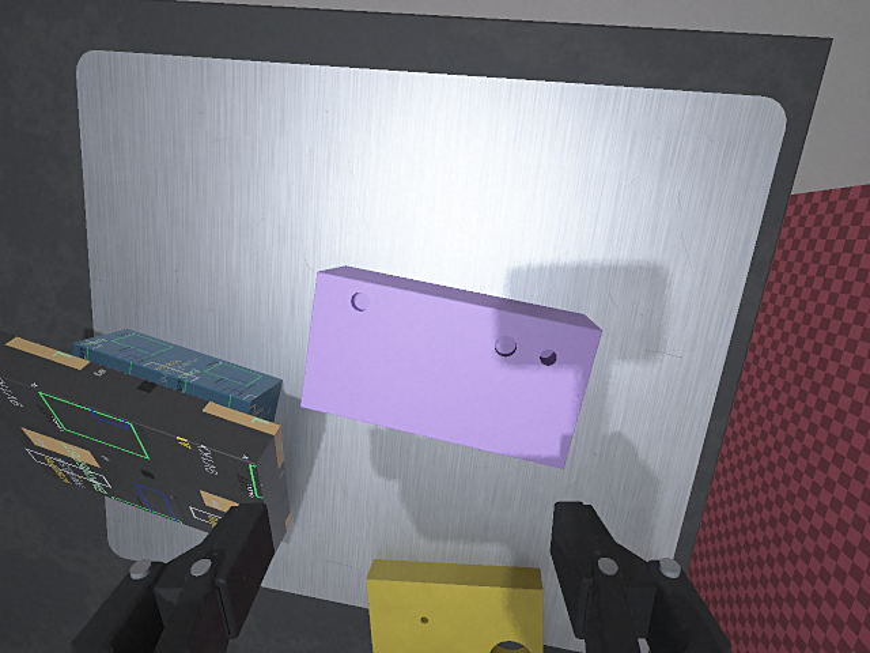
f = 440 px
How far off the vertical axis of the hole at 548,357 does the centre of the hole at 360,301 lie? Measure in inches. 3.9 inches
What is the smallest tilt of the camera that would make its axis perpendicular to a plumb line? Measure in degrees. 76 deg
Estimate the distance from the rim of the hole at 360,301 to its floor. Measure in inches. 0.2 inches
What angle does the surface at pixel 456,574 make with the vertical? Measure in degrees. 0 deg
